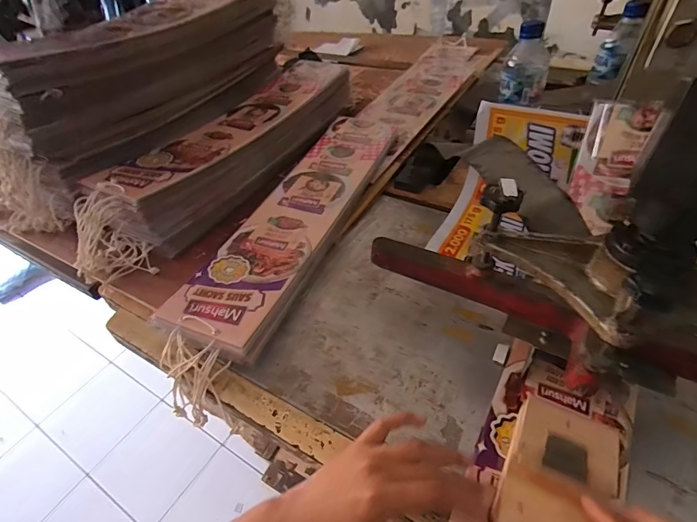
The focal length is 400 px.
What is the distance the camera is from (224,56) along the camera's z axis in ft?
2.508

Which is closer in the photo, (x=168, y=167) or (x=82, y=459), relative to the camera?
(x=168, y=167)

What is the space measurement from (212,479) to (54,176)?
42.58 inches

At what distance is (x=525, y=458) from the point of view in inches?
13.51

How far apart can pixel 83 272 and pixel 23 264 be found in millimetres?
1947

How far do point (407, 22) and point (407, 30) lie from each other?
0.028 m

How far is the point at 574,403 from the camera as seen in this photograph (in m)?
0.412

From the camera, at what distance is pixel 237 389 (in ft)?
1.439

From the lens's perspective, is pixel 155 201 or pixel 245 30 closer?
pixel 155 201

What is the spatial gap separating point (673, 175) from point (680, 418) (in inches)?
10.31

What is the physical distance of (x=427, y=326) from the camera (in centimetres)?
49.5

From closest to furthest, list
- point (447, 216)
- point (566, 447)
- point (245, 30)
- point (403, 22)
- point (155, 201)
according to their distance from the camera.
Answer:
point (566, 447) < point (155, 201) < point (447, 216) < point (245, 30) < point (403, 22)

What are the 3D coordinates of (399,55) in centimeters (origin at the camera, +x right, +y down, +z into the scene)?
(14.6, -59.8, 120.0)

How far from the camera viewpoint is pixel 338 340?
1.578ft

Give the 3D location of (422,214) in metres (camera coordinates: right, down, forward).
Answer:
(0.121, -0.074, 0.664)

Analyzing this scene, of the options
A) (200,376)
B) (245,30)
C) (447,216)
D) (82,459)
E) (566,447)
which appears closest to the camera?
(566,447)

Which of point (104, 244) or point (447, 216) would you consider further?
point (447, 216)

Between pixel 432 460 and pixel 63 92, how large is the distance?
0.644m

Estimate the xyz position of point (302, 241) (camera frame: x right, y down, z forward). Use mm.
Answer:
(-66, -26, 564)

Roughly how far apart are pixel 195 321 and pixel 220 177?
0.262m

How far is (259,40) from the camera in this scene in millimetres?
847

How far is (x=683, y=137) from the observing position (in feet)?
0.854

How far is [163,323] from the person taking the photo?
1.537ft
